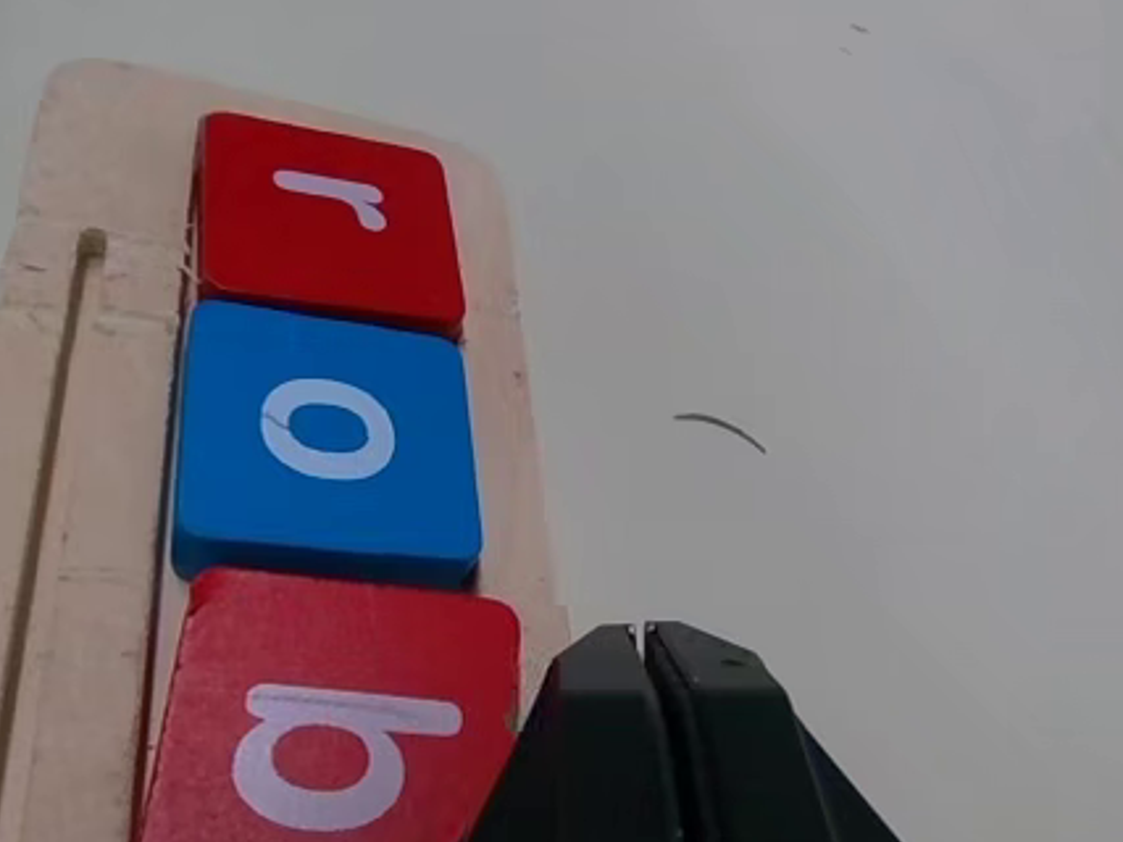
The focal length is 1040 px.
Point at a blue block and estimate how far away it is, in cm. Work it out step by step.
Position in the image: (327, 459)
Edge pixels: (180, 439), (472, 449)
Size in pixels = √((472 − 180)² + (449 − 439)²) = 292 px
Real size ≈ 3.0 cm
Distance = focal length × real size ÷ size in pixels = 1040 × 3.0 ÷ 292 = 10.7 cm
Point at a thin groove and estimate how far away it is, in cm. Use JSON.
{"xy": [88, 253], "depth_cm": 11.5}
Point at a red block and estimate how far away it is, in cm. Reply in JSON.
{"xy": [332, 753], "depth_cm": 9.0}
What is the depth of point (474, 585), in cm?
10.9
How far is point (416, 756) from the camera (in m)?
0.09
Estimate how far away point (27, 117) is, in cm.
13.5
